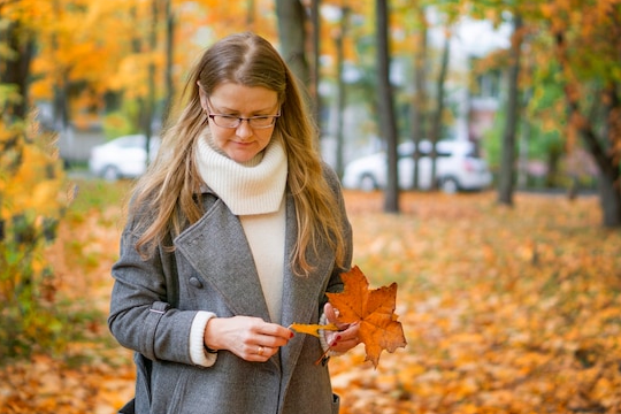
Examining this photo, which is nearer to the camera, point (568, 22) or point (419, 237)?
point (568, 22)

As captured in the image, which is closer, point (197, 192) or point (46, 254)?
point (197, 192)

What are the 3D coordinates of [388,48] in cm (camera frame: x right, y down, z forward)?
(146, -298, 1498)

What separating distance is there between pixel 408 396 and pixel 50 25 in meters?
9.39

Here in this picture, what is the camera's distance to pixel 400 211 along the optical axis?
53.0ft

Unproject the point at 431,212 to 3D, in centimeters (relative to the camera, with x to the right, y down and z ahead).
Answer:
(254, 11, 1670)

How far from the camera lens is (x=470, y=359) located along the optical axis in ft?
20.2

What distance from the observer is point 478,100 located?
4809cm

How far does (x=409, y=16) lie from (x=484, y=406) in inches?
635

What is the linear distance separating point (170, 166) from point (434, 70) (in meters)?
29.2

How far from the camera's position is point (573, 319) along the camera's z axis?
7186 millimetres

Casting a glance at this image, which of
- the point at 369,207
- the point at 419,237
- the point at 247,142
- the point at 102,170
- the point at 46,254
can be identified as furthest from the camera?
the point at 102,170

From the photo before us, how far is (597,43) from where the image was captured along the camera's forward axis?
9311 millimetres

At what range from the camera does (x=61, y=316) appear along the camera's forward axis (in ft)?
19.5

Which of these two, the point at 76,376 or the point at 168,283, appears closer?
the point at 168,283

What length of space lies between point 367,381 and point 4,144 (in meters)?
3.64

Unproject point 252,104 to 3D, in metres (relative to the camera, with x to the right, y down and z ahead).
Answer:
(-0.15, -0.27, 2.09)

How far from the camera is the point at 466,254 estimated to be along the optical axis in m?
11.0

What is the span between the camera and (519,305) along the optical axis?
25.9 ft

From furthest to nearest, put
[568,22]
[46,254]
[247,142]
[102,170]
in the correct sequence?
[102,170], [568,22], [46,254], [247,142]

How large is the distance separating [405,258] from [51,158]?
6.81 meters

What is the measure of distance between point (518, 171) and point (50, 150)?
89.7ft

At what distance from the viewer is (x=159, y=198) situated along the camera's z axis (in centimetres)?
212
